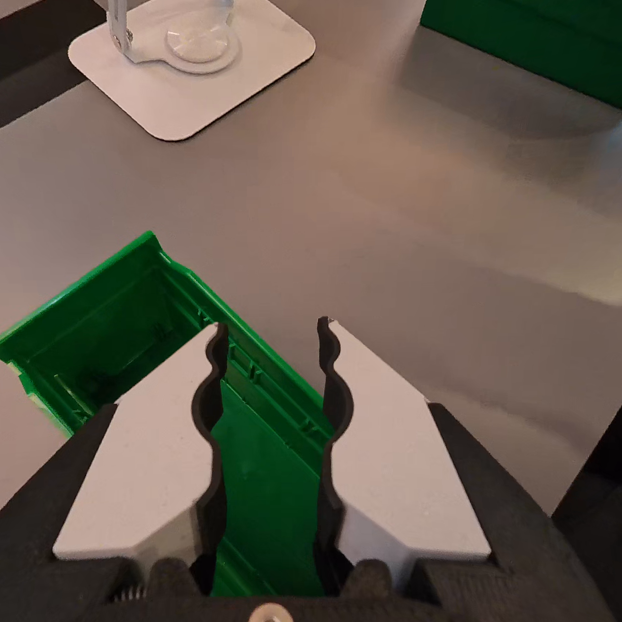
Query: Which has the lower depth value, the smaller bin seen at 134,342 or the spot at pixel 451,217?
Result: The smaller bin seen at 134,342
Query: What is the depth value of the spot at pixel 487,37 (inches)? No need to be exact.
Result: 20 in
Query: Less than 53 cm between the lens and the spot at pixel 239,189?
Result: Yep
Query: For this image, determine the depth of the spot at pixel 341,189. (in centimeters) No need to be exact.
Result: 40 cm
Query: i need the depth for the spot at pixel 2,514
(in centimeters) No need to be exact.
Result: 6 cm
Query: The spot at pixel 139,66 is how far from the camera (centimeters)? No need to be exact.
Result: 41 cm
